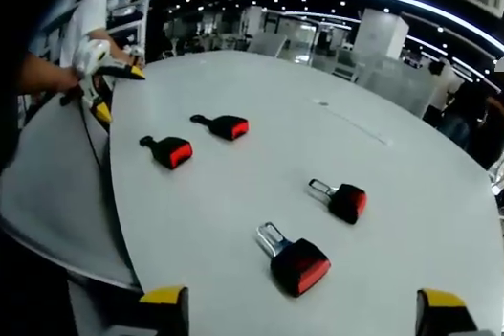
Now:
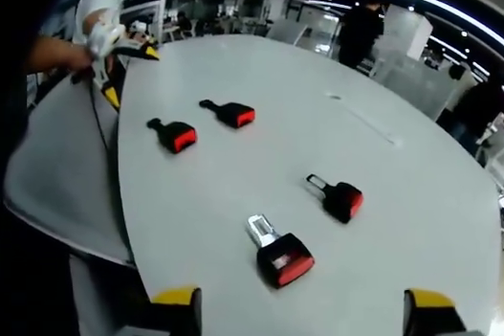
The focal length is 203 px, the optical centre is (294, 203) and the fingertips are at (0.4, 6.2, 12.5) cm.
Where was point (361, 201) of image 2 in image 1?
[365, 201]
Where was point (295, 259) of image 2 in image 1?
[311, 265]
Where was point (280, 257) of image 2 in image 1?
[296, 264]
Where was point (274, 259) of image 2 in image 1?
[291, 267]
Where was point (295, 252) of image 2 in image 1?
[310, 257]
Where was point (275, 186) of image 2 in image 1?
[279, 194]
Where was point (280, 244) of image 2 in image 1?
[294, 251]
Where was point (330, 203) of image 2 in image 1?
[335, 206]
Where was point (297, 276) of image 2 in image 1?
[315, 281]
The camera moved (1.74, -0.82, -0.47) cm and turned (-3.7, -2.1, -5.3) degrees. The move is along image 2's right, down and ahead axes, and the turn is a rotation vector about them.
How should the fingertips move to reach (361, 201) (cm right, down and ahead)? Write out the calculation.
In image 1: (365, 201)
Lens distortion: too large to triangulate
Estimated depth ≈ 27.9 cm
Right of the camera ≈ 9.5 cm
Down from the camera ≈ -0.3 cm
From the fingertips = (right, down, depth) - fingertips = (9.5, -0.3, 27.9) - (0.4, 6.2, 12.5) = (9.1, -6.5, 15.4) cm
Would the fingertips close on that exact spot? no
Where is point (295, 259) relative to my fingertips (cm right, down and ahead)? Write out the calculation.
In image 1: (311, 265)
Lens distortion: small
Without the rotation = (311, 265) rotated by (3.7, 2.1, 5.3) degrees = (313, 253)
Shift in x = 313 - 295 = 18 px
Pixels from centre = 313 - 294 = 19 px
Depth = (focal length * move right - pixels from centre * move ahead) / shift = (203 * 1.74 - 19 * (-0.47)) / 18 = (353.22 - (-8.93)) / 18 = 362.15 / 18 = 20.1 cm
Right of the camera ≈ 0.1 cm
Down from the camera ≈ 5.7 cm
From the fingertips = (right, down, depth) - fingertips = (0.1, 5.7, 20.1) - (0.4, 6.2, 12.5) = (-0.3, -0.5, 7.6) cm
Would the fingertips close on that exact spot? no
